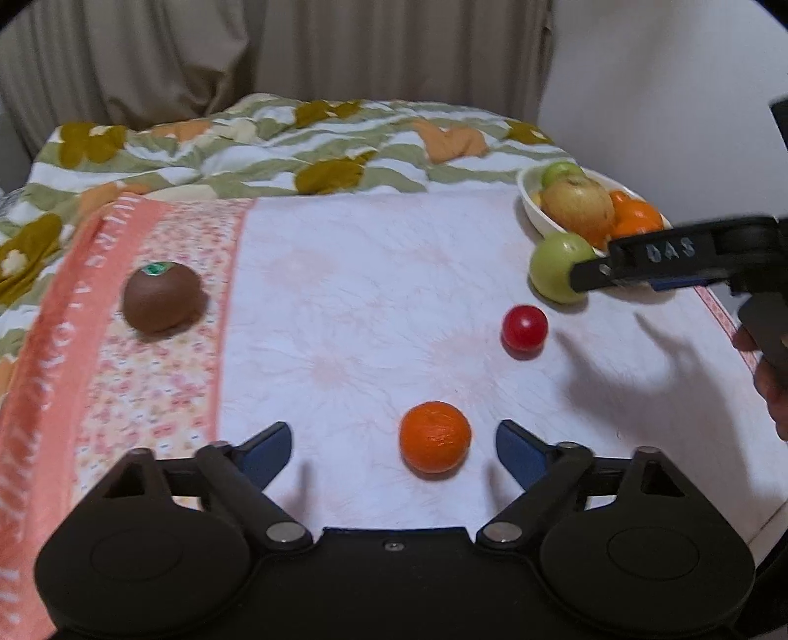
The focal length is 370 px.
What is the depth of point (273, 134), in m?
0.876
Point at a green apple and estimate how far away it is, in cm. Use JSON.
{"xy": [559, 252], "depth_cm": 24.1}
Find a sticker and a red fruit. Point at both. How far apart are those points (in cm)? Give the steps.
Sticker: pixel (157, 267), depth: about 21.1 cm
Red fruit: pixel (523, 332), depth: about 22.3 cm
Gap across the image: about 24.8 cm
Depth gap = 22.3 - 21.1 = 1.2 cm
Straight-line distance = sqrt(gap across the image^2 + depth gap^2) = sqrt(24.8^2 + 1.2^2) = 24.8 cm
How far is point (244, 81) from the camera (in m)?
1.005
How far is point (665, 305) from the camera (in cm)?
28.2
